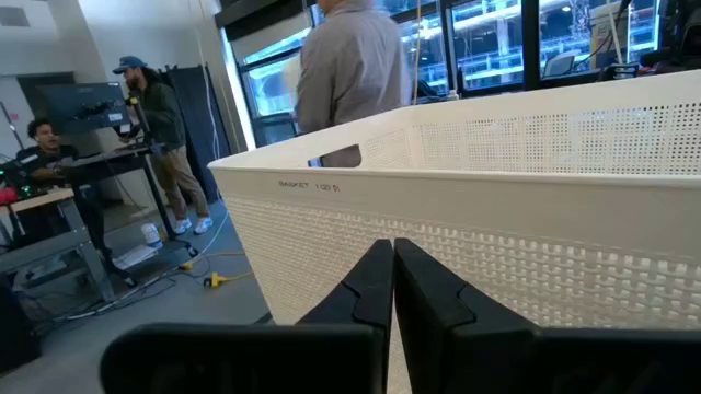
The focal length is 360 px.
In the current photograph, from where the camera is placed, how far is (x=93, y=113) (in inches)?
115.57

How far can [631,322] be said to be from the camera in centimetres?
12.8

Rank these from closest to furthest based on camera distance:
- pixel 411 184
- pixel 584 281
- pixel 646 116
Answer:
1. pixel 584 281
2. pixel 411 184
3. pixel 646 116

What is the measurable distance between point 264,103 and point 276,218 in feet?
15.803

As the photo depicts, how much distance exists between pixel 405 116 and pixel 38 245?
289.4 cm

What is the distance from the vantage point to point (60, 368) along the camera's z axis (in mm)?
1859

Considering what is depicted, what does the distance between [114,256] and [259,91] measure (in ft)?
8.895

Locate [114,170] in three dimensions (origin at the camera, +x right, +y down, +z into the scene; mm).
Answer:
(-1926, -246, 2827)

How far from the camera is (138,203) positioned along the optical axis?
3.658 meters

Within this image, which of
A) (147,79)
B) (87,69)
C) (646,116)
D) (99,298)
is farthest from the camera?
(87,69)

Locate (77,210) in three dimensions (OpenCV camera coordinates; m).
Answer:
(-2.054, 0.074, 2.604)

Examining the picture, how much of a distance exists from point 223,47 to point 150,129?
74.34 inches

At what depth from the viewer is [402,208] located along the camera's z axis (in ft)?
0.562

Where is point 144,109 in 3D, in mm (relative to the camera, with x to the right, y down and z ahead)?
(-1892, -820, 3172)

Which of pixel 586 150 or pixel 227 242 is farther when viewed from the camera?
pixel 227 242

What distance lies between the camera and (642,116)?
12.90 inches

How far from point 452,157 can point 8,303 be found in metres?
2.656

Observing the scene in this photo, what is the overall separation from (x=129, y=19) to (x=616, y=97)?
193.78 inches

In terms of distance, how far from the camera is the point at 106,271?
278.6 cm

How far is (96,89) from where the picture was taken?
2957mm

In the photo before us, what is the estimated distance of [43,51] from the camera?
375.8cm

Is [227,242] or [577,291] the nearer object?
[577,291]
